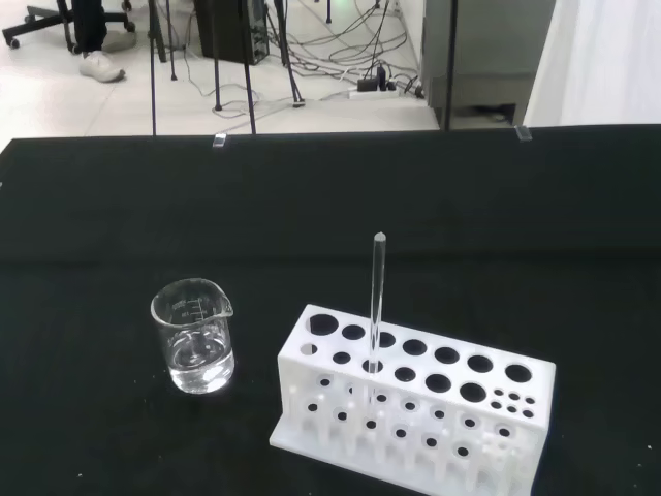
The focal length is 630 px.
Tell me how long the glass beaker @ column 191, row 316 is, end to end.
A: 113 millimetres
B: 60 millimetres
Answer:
A
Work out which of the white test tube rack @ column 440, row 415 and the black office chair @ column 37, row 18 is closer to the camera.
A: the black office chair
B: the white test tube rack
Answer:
B
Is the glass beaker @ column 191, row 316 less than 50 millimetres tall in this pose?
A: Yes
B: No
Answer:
B
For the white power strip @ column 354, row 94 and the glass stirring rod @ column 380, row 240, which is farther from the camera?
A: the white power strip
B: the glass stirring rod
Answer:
A
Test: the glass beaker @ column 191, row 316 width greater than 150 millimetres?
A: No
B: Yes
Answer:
A
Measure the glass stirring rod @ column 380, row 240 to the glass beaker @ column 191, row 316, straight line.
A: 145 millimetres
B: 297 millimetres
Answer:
B
